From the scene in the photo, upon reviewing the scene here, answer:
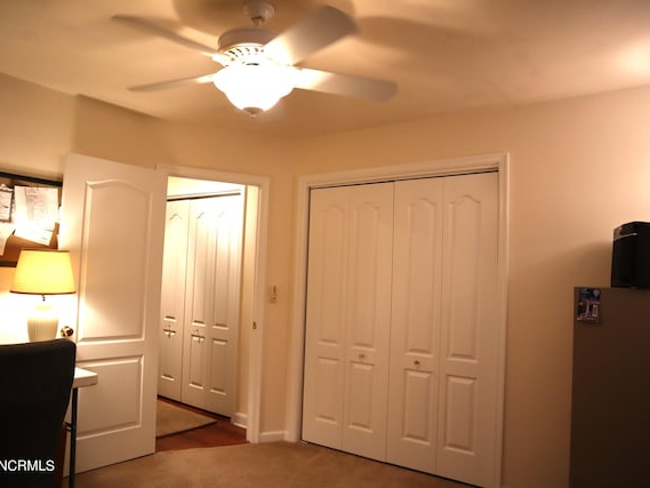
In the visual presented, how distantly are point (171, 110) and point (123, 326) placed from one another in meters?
1.54

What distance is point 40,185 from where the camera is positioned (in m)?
2.95

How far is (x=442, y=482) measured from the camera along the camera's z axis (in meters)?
3.13

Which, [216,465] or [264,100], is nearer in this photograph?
[264,100]

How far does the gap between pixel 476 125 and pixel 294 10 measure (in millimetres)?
1668

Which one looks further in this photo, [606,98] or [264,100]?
[606,98]

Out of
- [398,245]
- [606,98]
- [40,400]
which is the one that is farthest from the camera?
[398,245]

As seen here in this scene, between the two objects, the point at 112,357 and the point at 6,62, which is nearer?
the point at 6,62

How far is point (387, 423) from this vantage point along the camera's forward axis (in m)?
3.46

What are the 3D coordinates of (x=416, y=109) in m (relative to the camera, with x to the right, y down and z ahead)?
(0.61, -0.91, 3.22)

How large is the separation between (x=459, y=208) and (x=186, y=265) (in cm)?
286

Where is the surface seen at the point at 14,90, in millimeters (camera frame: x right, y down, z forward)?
(-1883, -928, 2861)

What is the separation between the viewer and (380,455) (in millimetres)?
3466

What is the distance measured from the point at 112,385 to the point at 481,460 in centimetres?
247

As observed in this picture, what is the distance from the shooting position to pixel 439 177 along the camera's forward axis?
11.0 feet

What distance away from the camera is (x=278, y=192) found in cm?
397

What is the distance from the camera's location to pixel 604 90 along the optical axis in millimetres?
2795

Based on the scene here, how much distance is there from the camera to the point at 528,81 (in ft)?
8.83

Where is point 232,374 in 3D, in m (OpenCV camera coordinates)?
(-0.84, 1.18, 4.32)

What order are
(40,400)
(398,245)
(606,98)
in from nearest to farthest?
(40,400) → (606,98) → (398,245)

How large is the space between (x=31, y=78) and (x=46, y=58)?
401mm

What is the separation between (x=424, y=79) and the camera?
2718 millimetres

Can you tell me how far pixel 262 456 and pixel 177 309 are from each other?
6.42 feet
